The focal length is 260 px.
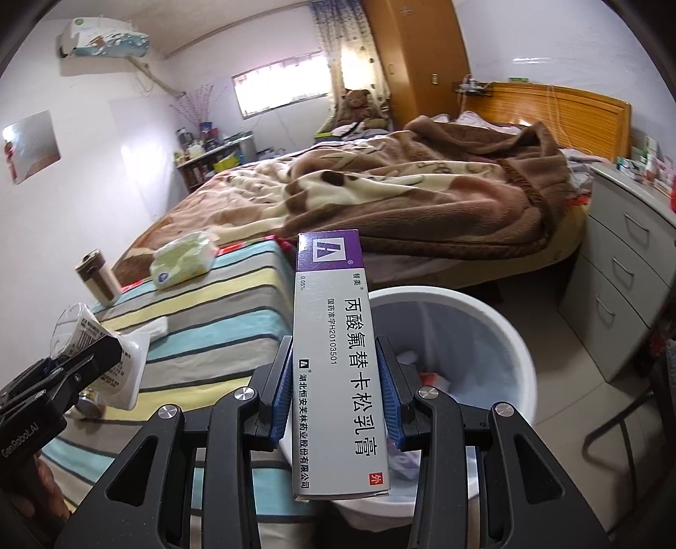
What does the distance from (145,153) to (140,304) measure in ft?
6.43

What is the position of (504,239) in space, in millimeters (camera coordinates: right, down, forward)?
(387, -91, 486)

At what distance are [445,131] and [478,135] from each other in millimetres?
132

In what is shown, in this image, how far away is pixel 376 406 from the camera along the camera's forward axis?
8.6cm

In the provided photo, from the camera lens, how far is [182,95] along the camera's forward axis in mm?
1910

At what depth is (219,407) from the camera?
69 millimetres

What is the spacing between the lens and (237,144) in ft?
6.76

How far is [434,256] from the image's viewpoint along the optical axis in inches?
20.45

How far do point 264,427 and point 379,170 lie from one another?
35.26 inches

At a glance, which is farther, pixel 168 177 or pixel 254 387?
pixel 168 177

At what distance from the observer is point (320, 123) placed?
2.29 metres

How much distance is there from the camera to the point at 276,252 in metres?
0.46

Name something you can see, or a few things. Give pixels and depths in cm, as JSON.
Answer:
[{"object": "bin", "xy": [513, 338], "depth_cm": 19.9}, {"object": "purple-and-white medicine box", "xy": [336, 351], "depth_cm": 10.3}]

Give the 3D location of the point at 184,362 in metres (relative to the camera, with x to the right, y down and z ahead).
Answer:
(-0.188, 0.105, 0.284)

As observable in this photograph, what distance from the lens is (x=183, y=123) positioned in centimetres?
207.0

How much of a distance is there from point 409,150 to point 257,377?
1.06 metres

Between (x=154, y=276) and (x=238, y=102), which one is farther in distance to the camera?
(x=238, y=102)

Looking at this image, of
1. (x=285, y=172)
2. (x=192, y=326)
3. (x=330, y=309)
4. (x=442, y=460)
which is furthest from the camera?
(x=285, y=172)
